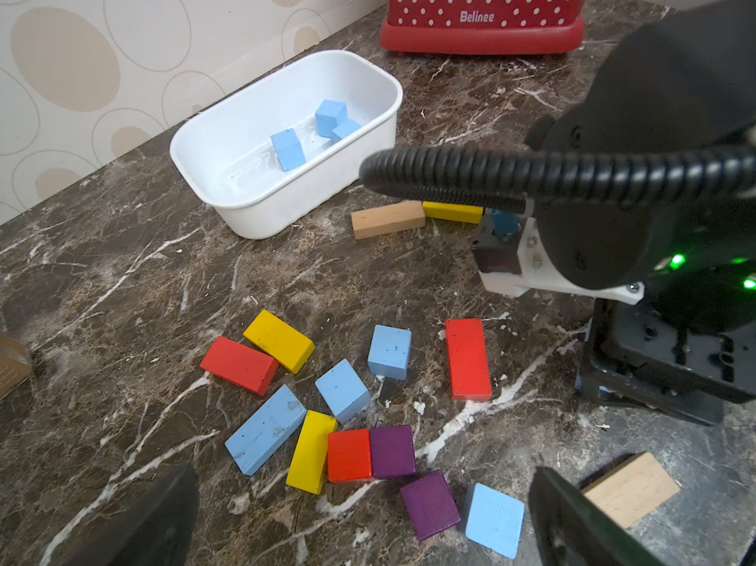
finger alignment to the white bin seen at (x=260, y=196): Left by 0.095 metres, up by 0.026 metres
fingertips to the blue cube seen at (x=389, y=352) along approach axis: 0.147 metres
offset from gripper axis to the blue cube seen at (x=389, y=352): Right by 0.019 metres, down by 0.065 metres
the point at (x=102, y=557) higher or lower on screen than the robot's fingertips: Lower
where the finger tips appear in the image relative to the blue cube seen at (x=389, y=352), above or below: Below
